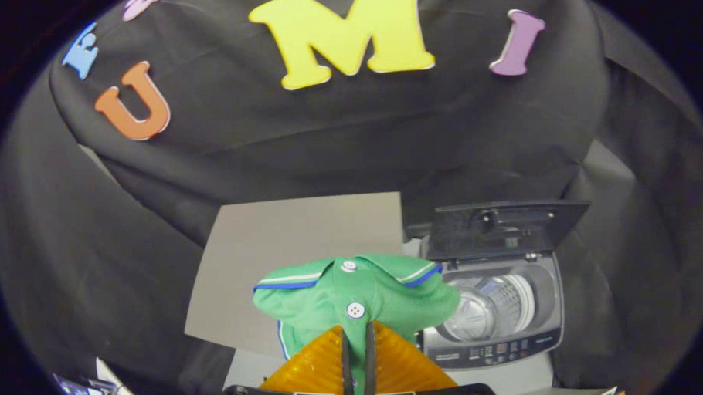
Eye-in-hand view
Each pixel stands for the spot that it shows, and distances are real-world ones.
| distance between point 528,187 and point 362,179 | 67.0 cm |
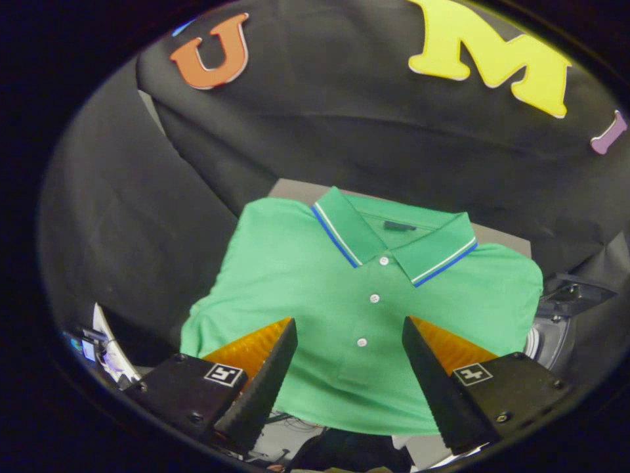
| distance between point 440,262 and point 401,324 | 7.5 cm |
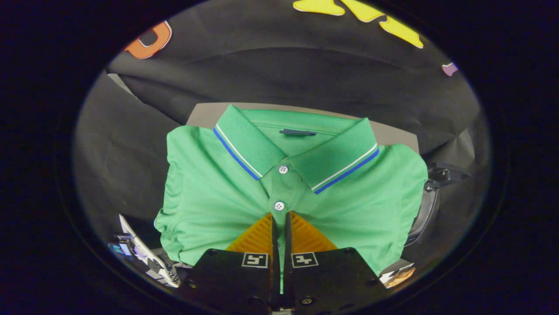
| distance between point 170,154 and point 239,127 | 11.1 cm |
